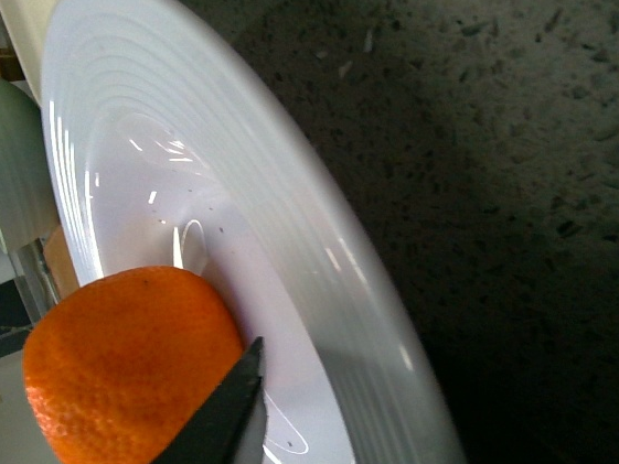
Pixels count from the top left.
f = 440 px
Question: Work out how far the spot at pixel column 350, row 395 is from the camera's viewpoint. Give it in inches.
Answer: 2.4

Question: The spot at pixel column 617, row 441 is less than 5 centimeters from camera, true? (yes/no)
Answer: No

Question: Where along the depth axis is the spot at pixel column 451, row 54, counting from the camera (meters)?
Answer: 0.072

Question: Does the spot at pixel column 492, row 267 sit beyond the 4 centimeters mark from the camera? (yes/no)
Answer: Yes

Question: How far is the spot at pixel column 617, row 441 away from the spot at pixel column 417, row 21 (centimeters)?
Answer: 7.4

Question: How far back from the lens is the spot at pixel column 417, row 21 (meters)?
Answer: 0.075

